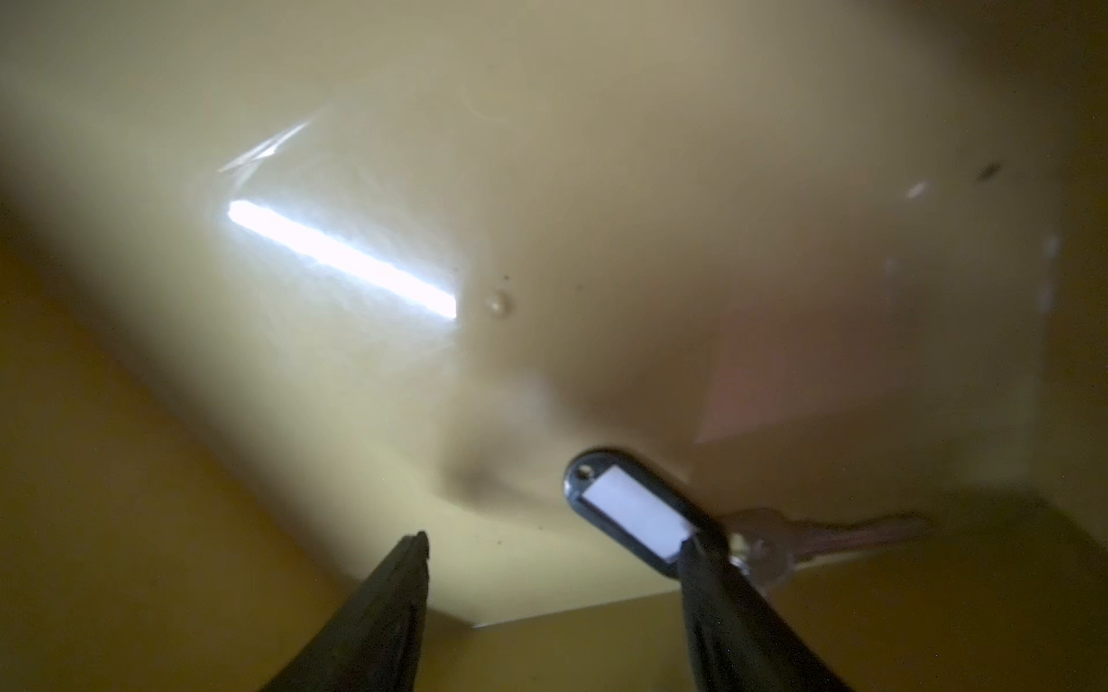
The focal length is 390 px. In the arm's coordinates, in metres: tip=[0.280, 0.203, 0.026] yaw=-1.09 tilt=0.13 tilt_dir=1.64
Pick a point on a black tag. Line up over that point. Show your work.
Black tag: at (636, 515)
Going straight down, the gripper lands at: (556, 511)
Offset right in the image: about 0.021 m
Offset up in the image: about 0.006 m
Image right, in the arm's axes = (cos(yaw), sin(yaw)) = (cos(-1.09), sin(-1.09)) = (0.462, -0.887)
Image up, in the arm's axes = (-sin(yaw), cos(yaw)) = (0.887, 0.462)
Move = offset right * image right + offset up * image up = 0.021 * (0.462, -0.887) + 0.006 * (0.887, 0.462) = (0.015, -0.016) m
Goal = tip + move = (0.280, 0.203) + (0.015, -0.016) = (0.295, 0.187) m
Length of the move = sqrt(0.015^2 + (-0.016)^2) = 0.022 m
Lined up before moving (within 0.02 m)? 0.022 >= 0.02, so no
